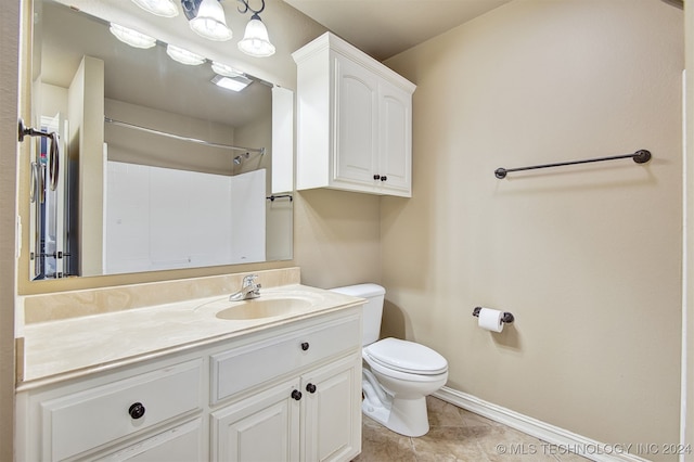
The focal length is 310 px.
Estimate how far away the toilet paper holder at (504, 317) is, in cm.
181.5
